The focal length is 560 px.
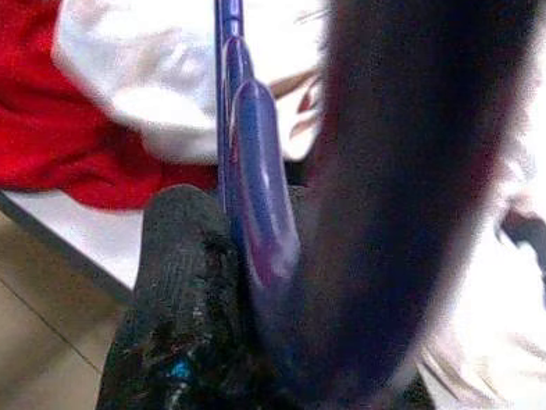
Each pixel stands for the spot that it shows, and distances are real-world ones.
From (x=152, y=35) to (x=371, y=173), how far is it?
0.211 meters

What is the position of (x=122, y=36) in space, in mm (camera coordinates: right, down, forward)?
(-69, -78, 248)

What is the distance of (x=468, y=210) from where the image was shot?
0.064 metres

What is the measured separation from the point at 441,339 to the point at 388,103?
194 mm

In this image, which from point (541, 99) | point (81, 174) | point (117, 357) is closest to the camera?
point (117, 357)

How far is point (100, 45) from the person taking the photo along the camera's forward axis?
248 millimetres

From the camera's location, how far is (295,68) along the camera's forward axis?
264mm

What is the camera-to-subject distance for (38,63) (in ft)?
0.997

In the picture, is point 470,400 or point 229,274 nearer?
point 229,274

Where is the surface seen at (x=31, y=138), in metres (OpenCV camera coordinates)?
(-0.137, -0.038, 0.301)

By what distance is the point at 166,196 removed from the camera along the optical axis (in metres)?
0.086

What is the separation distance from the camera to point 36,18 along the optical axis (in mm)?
324

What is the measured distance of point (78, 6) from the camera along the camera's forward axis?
9.77 inches

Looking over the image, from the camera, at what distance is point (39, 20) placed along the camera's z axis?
32.5 cm

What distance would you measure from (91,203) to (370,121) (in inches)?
10.18

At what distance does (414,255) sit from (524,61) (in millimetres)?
23

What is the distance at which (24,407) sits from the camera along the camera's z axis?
0.924 meters

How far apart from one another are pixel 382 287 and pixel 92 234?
237 mm

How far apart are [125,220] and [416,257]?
244mm

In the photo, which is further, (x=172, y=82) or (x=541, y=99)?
(x=541, y=99)

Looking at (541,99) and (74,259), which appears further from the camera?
(541,99)

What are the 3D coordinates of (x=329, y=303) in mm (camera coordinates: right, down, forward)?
(6, 11, 66)

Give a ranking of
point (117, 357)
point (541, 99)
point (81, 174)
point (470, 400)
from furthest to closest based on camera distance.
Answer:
point (541, 99) > point (81, 174) > point (470, 400) > point (117, 357)
